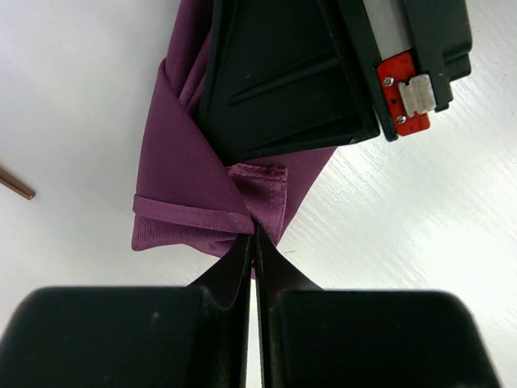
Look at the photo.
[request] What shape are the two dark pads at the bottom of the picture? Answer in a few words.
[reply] Roughly rectangular with rounded corners
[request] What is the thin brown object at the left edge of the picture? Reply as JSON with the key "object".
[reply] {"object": "the end of a thin brown stick"}
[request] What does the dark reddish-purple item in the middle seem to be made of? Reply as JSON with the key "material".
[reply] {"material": "fabric"}
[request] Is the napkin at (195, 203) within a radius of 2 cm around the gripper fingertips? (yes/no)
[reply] No.
